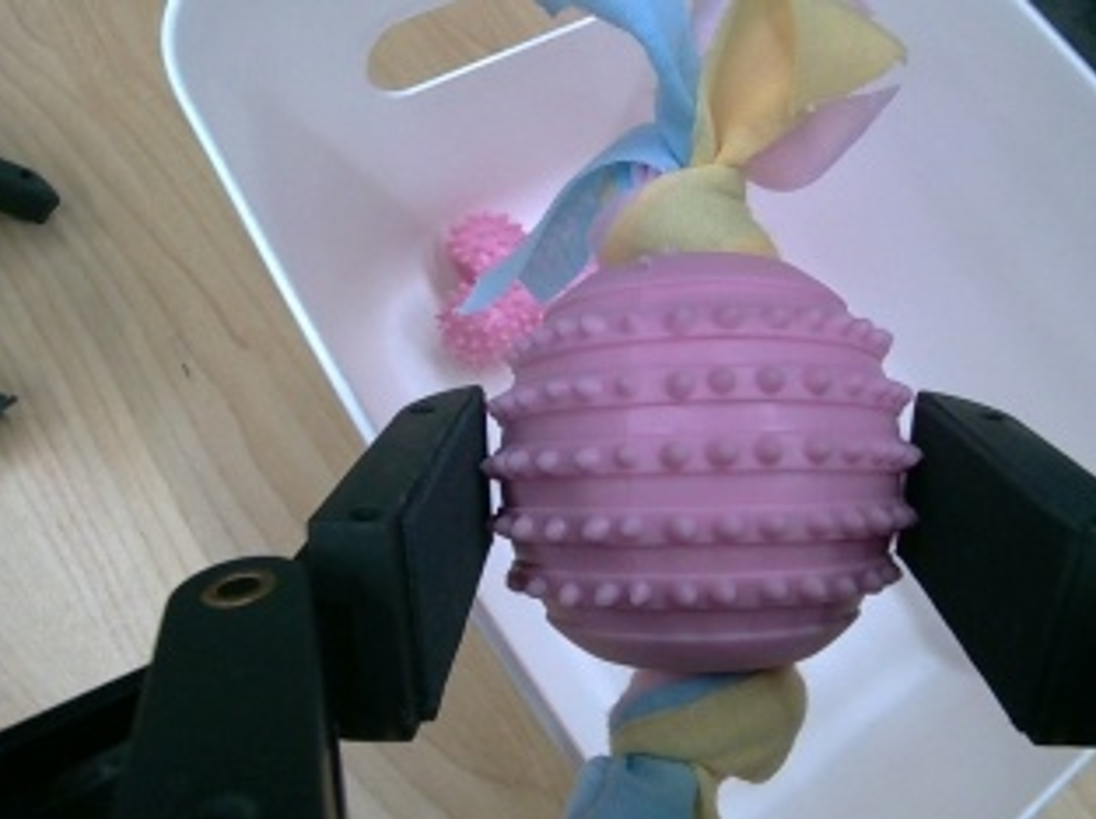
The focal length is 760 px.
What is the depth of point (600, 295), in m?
0.089
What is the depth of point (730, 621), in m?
0.081
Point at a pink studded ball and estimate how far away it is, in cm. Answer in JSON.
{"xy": [702, 463], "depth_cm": 7.8}
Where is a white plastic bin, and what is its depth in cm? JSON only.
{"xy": [1010, 232], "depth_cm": 21.9}
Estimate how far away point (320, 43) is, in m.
0.185
